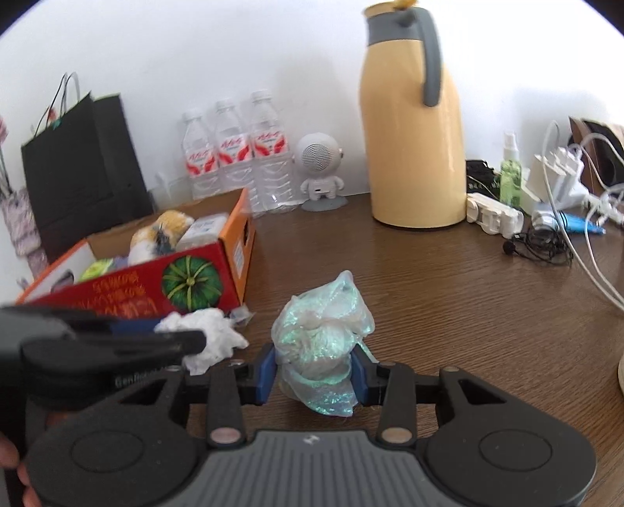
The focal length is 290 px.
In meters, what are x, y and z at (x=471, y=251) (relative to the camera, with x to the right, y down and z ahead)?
(0.172, -0.005, 0.282)

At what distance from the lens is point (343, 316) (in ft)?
0.410

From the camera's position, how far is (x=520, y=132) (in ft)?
1.646

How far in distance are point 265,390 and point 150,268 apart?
18.5 centimetres

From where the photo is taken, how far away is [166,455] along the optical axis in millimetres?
42

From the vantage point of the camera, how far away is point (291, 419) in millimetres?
147

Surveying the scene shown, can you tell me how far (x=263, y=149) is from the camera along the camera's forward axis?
1.496 feet

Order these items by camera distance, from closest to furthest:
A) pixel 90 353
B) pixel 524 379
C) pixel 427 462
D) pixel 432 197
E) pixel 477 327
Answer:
1. pixel 427 462
2. pixel 90 353
3. pixel 524 379
4. pixel 477 327
5. pixel 432 197

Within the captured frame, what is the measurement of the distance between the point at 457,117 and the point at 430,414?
327 mm

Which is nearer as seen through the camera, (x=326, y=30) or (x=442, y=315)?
(x=442, y=315)

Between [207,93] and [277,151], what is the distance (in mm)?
184

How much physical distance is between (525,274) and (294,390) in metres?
0.246

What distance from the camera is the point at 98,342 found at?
109 millimetres

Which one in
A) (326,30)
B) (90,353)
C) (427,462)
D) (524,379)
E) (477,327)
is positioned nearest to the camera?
(427,462)

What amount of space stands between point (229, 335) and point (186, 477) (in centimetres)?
16.7

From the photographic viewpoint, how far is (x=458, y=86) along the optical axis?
0.467 m

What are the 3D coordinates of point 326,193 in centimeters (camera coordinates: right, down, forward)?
(2.4, -10.4, 49.7)

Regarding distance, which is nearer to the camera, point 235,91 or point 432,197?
point 432,197

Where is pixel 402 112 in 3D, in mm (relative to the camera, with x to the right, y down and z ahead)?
(103, -165, 300)

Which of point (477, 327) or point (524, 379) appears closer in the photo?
point (524, 379)

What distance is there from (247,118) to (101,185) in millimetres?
275

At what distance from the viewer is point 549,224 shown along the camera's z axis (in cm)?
27.5

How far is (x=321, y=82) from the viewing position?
46.3cm
